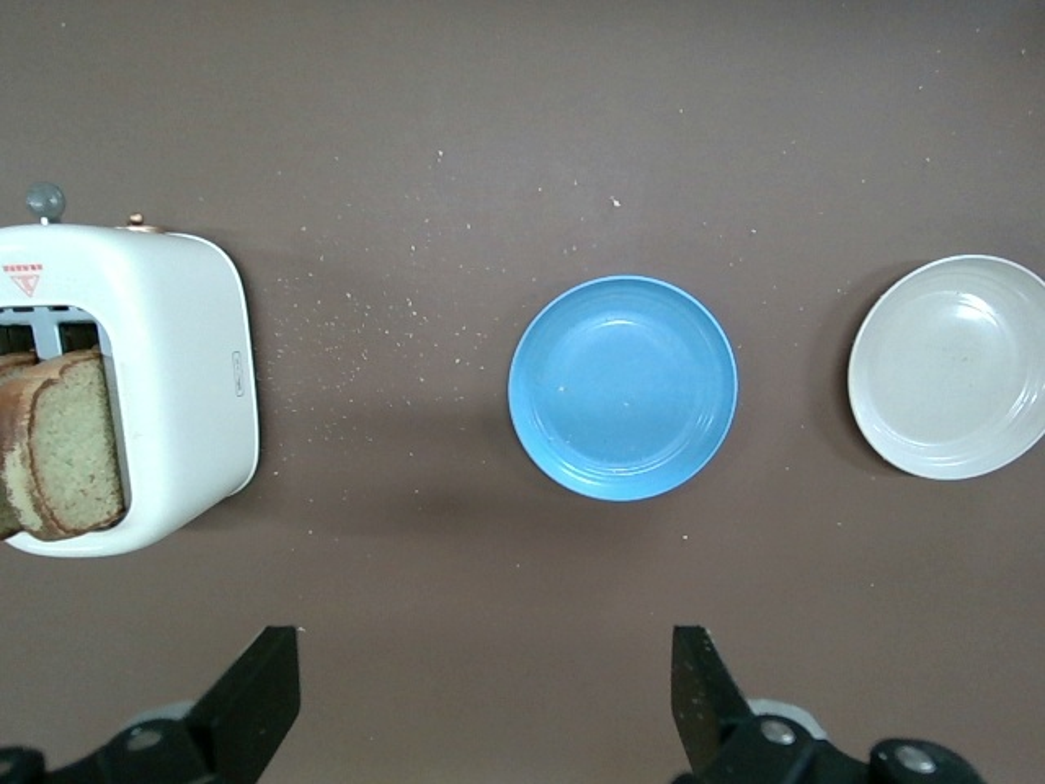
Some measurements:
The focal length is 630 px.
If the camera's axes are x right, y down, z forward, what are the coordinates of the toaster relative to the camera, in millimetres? (-250, -68, 403)
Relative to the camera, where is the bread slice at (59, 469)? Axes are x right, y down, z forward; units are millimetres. (-273, 41, 365)
